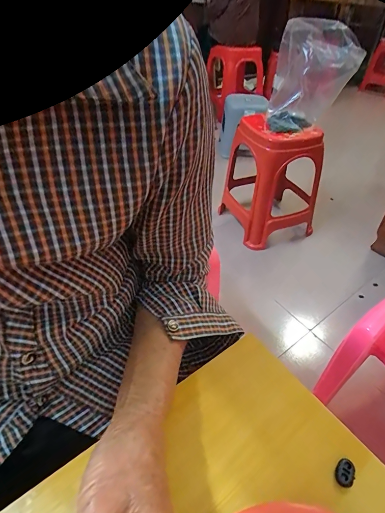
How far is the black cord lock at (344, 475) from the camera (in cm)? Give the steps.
Edge pixels: (344, 457), (344, 488)
True span ≈ 2.7 cm
Span in pixels = 488 - 457 = 31 px
Focal length ≈ 310 px
Distance = focal length * true span / span in pixels = 310 * 2.7 / 31 = 27.0 cm
